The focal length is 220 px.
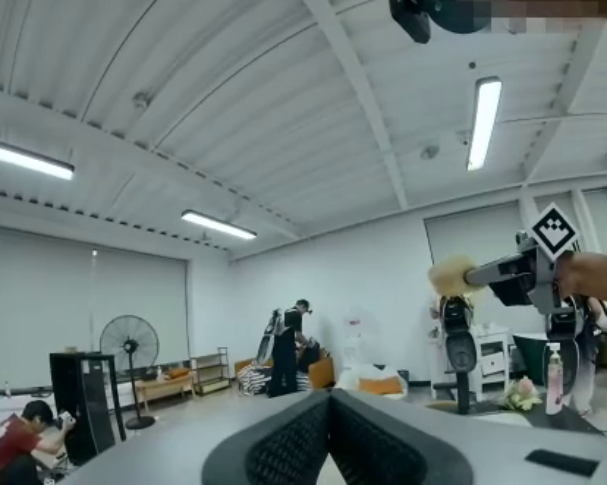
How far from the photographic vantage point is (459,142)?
6.906 feet

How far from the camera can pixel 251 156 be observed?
2.308 m

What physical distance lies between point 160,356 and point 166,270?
5.261ft

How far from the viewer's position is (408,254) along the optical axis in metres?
3.228

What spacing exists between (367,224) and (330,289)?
1.270 meters

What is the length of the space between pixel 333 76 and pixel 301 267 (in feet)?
10.273

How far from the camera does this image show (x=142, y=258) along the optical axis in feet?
11.856

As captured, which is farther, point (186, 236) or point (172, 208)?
point (186, 236)

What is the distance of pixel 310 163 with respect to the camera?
251.0cm

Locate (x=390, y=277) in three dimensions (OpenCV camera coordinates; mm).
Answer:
(1361, 530, 3261)

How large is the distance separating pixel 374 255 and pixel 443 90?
8.165ft

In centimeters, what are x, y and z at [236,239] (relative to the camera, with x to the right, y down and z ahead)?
(-137.1, -7.7, 454.2)

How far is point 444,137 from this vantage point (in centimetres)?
205.1

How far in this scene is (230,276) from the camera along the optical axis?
16.164 ft

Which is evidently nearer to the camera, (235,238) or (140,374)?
(140,374)

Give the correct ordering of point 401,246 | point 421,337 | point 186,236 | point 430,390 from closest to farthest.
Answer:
point 430,390
point 421,337
point 401,246
point 186,236

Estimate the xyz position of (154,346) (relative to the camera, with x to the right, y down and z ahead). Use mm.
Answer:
(-2084, 1346, 2559)

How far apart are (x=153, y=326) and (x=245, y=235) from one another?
2.377 metres

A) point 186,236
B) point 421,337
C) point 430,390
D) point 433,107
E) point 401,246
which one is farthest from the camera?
point 186,236

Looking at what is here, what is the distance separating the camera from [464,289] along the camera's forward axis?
322 millimetres

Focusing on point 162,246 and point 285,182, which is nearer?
point 285,182

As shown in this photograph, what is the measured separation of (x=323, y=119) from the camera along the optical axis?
191.9cm

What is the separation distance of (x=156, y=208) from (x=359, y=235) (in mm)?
3196
